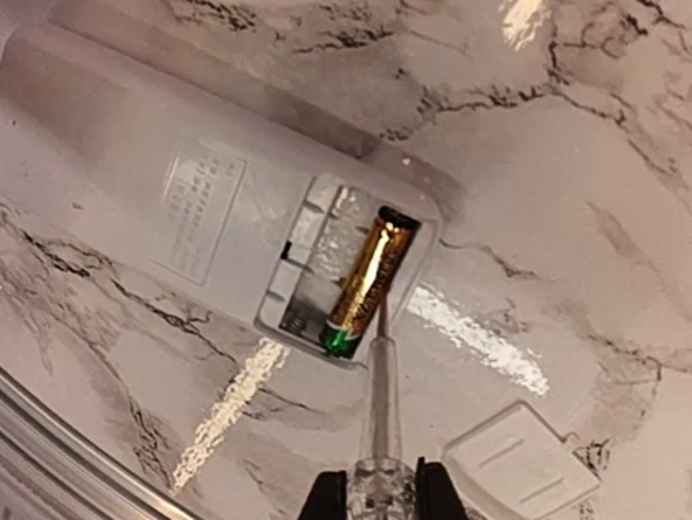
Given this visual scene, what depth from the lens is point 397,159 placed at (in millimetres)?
144

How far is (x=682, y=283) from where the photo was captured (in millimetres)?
141

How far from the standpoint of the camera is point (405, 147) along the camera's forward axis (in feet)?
0.47

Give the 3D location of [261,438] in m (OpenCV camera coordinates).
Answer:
(-0.029, 0.062, 0.191)

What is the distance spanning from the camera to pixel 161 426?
20.0 cm

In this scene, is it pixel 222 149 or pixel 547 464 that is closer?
pixel 222 149

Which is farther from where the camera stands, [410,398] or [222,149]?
[410,398]

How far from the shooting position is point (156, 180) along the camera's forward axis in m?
0.14

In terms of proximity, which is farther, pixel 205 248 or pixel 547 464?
pixel 547 464

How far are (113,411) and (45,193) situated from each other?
9.4 centimetres

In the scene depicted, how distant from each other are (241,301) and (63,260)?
7.7 cm

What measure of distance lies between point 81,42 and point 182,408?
0.414 feet

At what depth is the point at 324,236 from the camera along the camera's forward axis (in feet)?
0.47

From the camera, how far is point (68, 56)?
13.2 centimetres

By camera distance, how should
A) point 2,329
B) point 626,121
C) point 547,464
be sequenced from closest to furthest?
1. point 626,121
2. point 547,464
3. point 2,329

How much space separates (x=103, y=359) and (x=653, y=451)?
0.634ft

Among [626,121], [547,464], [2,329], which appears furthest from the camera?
[2,329]

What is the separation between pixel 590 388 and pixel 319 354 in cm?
8.2

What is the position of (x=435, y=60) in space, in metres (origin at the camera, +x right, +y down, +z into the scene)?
(0.022, -0.049, 0.133)

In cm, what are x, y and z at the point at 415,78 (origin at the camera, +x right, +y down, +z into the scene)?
(1.7, -4.5, 13.6)

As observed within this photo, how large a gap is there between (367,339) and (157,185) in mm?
69

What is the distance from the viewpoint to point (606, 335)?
0.15m

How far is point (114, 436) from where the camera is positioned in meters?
0.21
